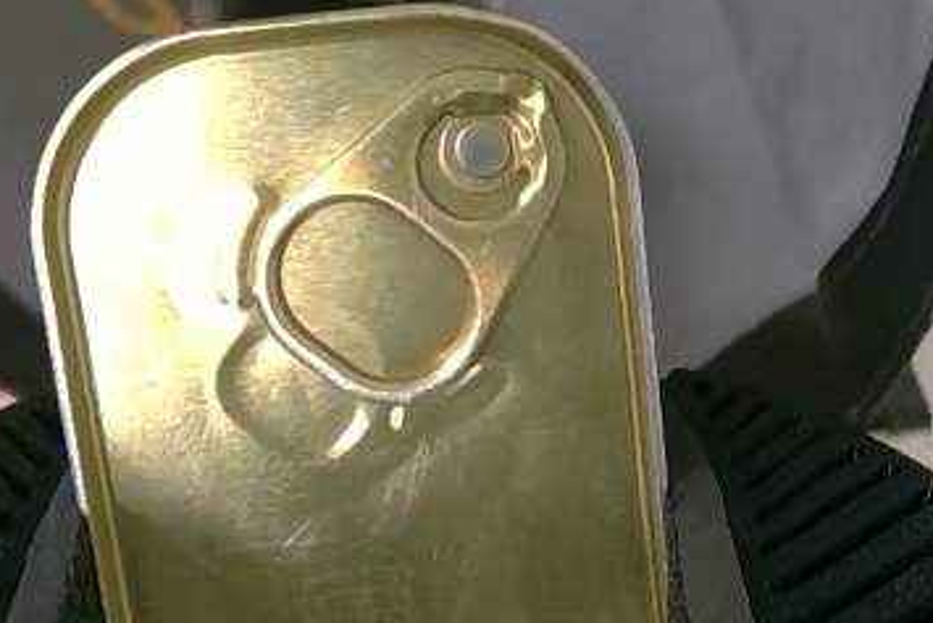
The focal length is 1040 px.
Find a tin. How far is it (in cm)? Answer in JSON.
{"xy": [403, 619], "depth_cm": 9.6}
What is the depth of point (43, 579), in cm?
8.4
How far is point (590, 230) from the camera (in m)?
0.10
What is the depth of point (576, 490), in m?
0.10
